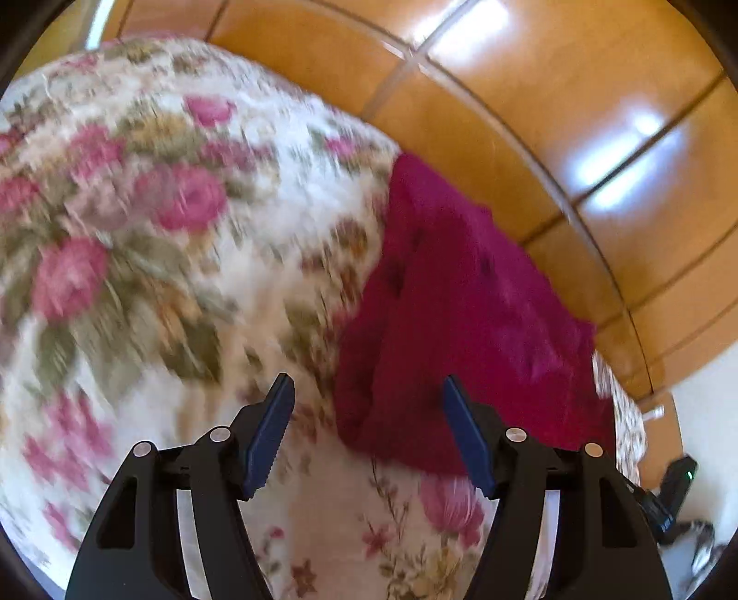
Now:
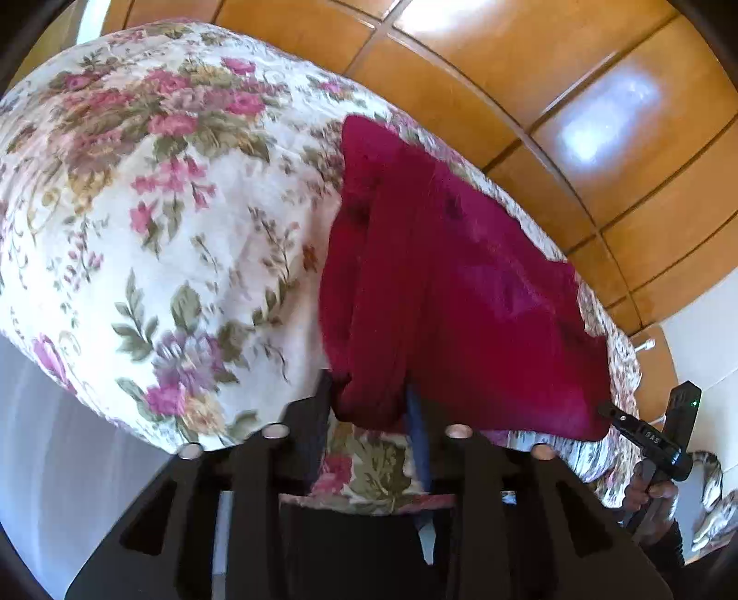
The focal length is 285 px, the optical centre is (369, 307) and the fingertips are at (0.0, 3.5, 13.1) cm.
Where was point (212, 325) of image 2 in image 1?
out of view
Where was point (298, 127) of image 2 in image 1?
[280, 254]
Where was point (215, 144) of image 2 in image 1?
[122, 348]
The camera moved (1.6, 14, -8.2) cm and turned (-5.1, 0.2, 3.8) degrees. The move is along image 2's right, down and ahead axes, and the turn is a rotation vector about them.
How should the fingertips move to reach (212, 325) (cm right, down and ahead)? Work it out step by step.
Match in image 1: out of view, so can't triangulate
Estimated depth ≈ 12.7 cm
Right of the camera ≈ -7.8 cm
Down from the camera ≈ 0.9 cm
Offset = (right, down, depth) - fingertips = (-7.8, 0.9, 12.7) - (0.0, 3.5, 13.1) = (-7.8, -2.6, -0.4) cm
Would the fingertips close on that exact spot? no
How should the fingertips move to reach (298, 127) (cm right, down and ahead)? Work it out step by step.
Match in image 1: (280, 254)
Lens distortion: too large to triangulate
Estimated depth ≈ 24.4 cm
Right of the camera ≈ -7.3 cm
Down from the camera ≈ -18.5 cm
Offset = (right, down, depth) - fingertips = (-7.3, -18.5, 24.4) - (0.0, 3.5, 13.1) = (-7.3, -22.0, 11.3) cm
Would the fingertips close on that exact spot? no
